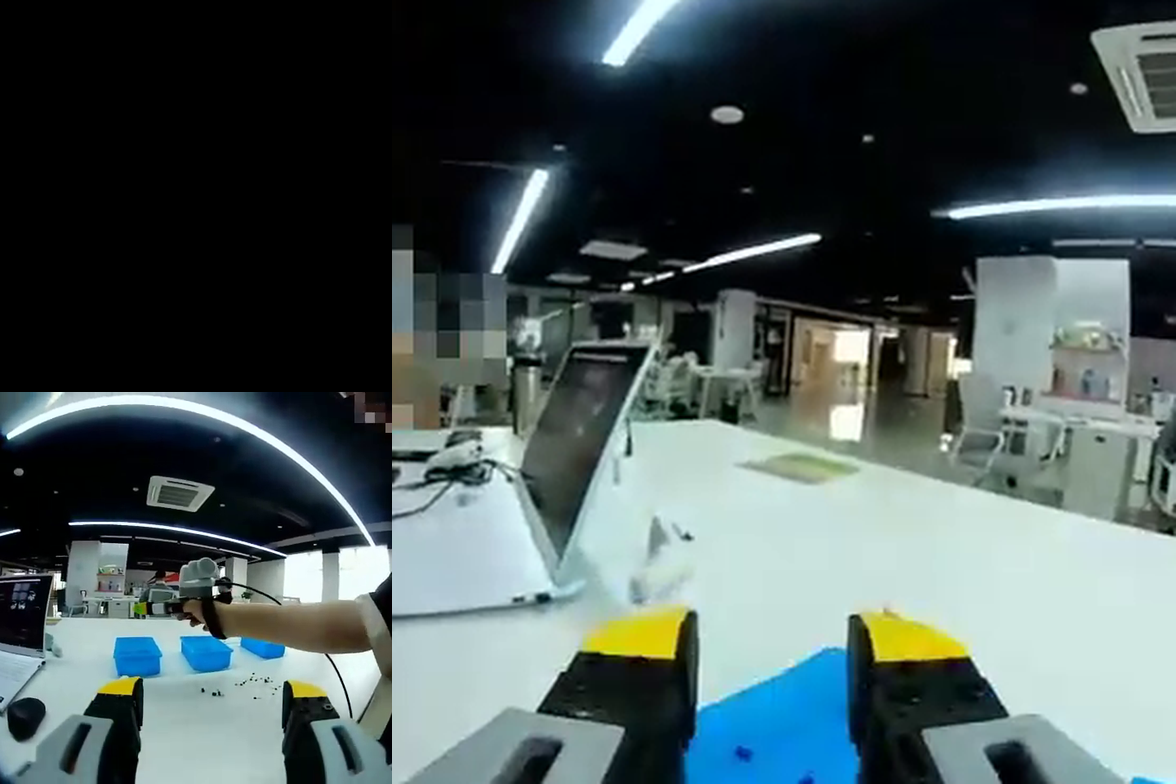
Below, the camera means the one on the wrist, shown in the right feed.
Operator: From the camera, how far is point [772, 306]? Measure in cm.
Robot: 466.0
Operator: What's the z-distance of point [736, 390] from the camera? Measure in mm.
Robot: 4601
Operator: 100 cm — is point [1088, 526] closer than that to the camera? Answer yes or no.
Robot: yes
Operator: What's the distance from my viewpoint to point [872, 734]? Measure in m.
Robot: 0.067
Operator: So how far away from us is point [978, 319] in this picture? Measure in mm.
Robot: 4810
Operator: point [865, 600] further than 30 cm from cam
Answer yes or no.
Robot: yes
